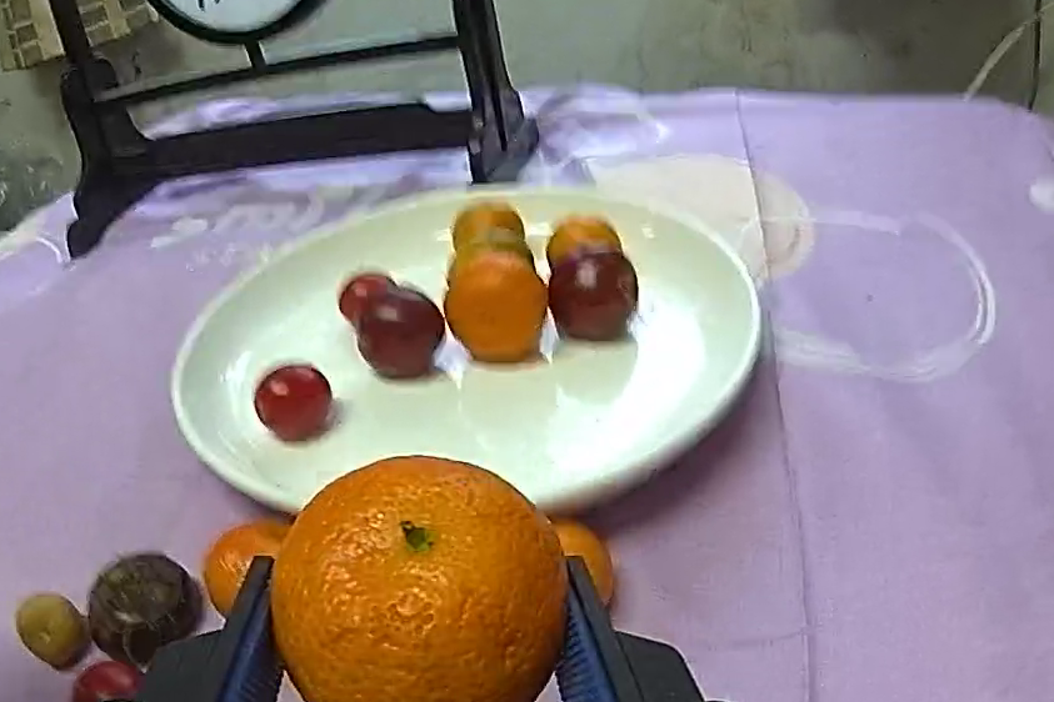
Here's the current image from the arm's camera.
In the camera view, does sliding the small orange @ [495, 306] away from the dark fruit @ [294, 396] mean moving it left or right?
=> right
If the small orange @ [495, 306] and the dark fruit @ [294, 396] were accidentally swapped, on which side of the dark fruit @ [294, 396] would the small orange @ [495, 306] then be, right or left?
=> left
